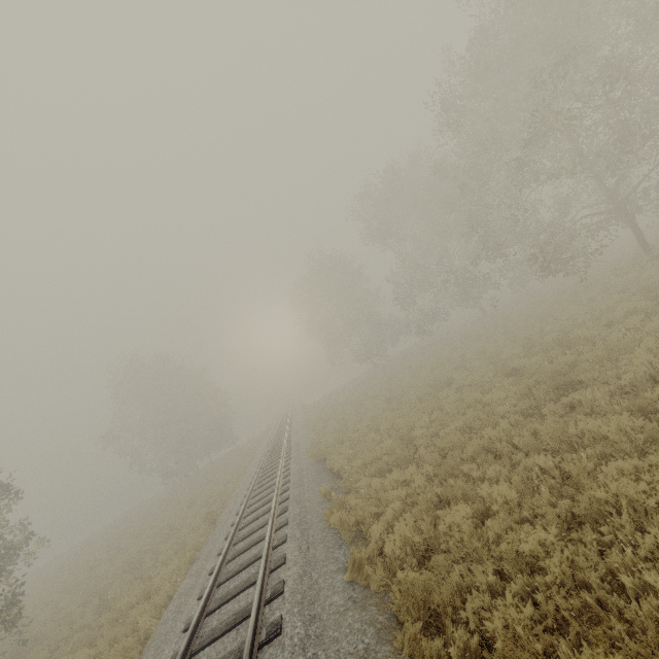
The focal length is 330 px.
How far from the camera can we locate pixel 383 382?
2780cm

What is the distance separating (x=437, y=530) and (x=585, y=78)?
22.6 meters

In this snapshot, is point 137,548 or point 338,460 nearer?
point 338,460

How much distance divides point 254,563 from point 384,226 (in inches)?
1158

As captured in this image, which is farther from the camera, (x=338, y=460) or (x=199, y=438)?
(x=199, y=438)

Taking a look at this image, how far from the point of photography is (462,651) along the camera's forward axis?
4.07 meters

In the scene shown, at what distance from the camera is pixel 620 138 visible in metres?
16.1

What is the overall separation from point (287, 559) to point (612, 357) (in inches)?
392

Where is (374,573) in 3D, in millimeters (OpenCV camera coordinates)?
(776, 4218, 5707)

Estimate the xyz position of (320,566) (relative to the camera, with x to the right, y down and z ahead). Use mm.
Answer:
(-184, 4986, 6922)

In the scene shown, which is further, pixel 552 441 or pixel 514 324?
pixel 514 324

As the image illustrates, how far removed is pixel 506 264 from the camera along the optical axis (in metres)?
30.3

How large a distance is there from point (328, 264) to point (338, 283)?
2.67 metres

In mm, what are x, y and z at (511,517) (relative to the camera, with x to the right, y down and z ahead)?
(3167, 3275, 5742)

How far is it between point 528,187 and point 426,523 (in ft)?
59.9

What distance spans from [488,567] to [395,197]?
29800 mm

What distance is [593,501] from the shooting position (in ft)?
15.8

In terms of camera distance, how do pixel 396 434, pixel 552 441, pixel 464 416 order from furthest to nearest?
1. pixel 396 434
2. pixel 464 416
3. pixel 552 441

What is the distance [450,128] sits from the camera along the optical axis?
20250 mm

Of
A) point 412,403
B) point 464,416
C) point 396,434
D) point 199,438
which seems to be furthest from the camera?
point 199,438

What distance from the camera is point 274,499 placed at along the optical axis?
11.8 m

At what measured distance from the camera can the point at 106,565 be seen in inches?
774
